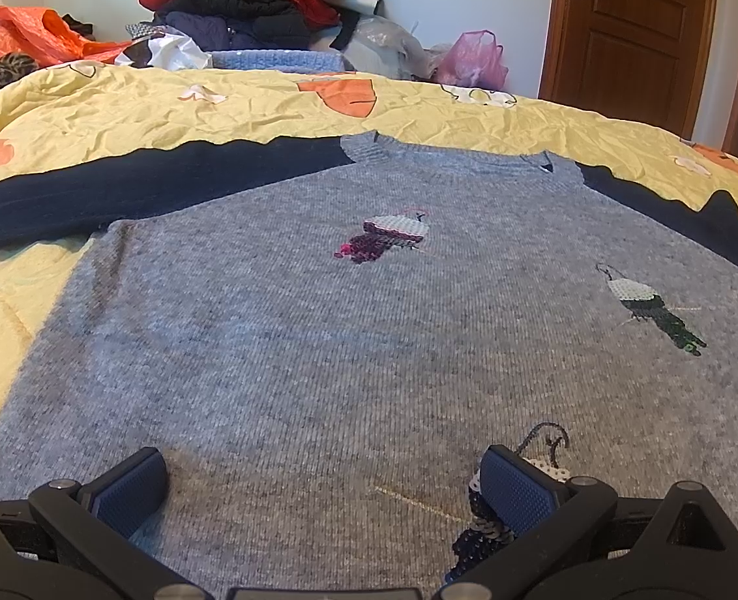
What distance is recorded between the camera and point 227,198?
289 millimetres

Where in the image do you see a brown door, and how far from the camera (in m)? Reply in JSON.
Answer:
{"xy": [637, 0], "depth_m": 1.759}

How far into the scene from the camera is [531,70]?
2094mm

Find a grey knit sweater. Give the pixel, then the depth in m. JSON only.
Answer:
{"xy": [330, 327], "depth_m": 0.197}

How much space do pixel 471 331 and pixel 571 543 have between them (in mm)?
136

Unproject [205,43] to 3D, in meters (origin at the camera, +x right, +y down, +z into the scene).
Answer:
(-0.499, -0.831, 1.345)

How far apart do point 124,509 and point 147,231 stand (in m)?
0.18

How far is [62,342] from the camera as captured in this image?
0.560 ft

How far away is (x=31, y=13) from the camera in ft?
2.10

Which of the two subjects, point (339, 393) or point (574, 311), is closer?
point (339, 393)

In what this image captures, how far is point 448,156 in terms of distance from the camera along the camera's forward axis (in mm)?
385

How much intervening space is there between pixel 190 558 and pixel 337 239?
18.2 centimetres

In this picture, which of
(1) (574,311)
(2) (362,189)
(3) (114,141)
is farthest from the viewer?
(3) (114,141)

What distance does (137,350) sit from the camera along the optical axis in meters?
0.18

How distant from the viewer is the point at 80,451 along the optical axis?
0.442 feet

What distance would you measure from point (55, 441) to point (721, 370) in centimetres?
28.9

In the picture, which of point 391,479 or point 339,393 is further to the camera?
point 339,393

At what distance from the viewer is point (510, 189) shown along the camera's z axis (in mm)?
347

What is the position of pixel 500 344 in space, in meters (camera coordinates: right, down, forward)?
(0.055, 0.018, 0.198)
